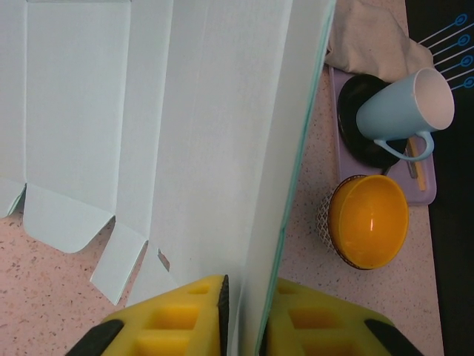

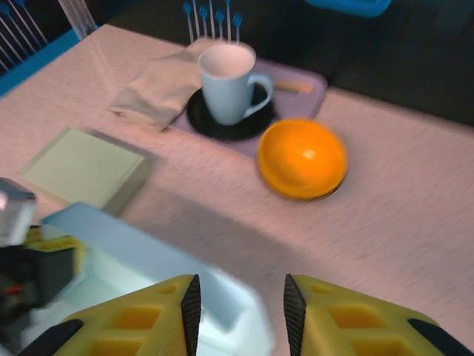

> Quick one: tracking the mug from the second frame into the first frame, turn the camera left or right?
right
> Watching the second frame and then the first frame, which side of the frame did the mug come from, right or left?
left
